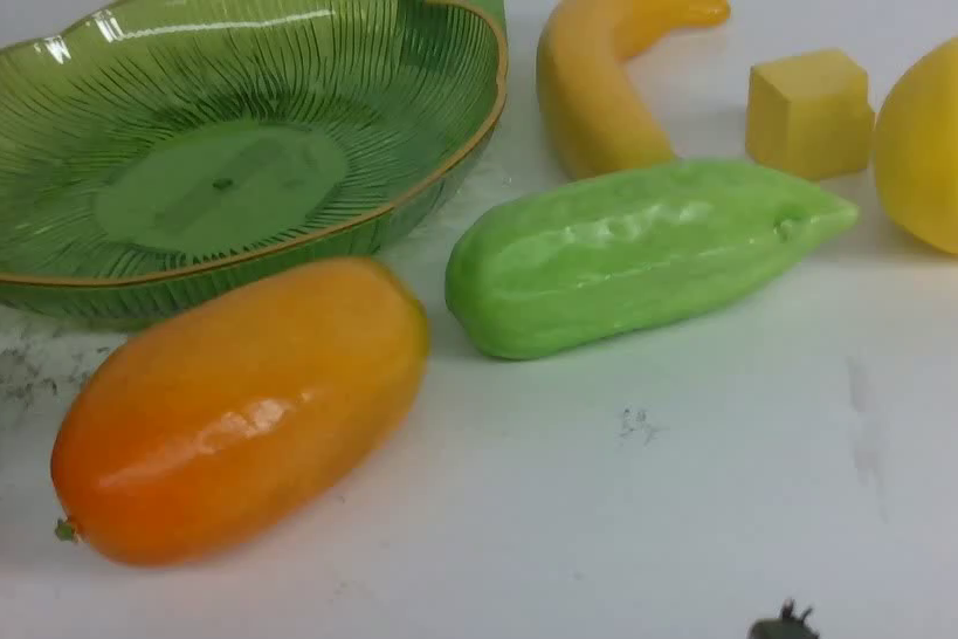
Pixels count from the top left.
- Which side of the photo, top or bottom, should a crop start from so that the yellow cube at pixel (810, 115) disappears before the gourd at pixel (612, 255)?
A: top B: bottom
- A
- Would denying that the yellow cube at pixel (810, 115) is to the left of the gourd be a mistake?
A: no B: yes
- A
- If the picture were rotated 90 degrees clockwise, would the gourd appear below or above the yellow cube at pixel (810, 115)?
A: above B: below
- A
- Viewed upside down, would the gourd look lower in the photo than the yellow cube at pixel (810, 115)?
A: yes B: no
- B
